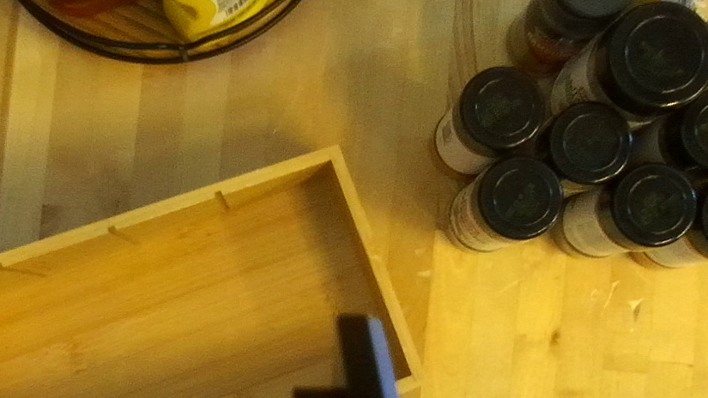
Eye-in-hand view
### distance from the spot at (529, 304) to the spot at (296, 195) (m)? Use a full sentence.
As the crow flies, the spot at (529, 304) to the spot at (296, 195) is 0.164 m.

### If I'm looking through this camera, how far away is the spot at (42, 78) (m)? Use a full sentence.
The distance from the camera to the spot at (42, 78) is 0.581 m.

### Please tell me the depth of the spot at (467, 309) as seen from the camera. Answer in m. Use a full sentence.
Measured from the camera, the spot at (467, 309) is 0.581 m away.

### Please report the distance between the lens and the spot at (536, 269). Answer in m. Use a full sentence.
The z-distance from the camera to the spot at (536, 269) is 0.588 m.

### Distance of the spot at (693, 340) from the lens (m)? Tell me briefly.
The camera depth at the spot at (693, 340) is 0.589 m.

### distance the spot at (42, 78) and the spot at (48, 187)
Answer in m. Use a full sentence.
The straight-line distance between the spot at (42, 78) and the spot at (48, 187) is 0.072 m.

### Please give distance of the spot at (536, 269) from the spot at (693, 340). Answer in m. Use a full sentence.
The spot at (693, 340) lies at a distance from the spot at (536, 269) of about 0.108 m.

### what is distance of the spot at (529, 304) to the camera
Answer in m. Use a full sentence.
The camera is separated from the spot at (529, 304) by 0.585 m.

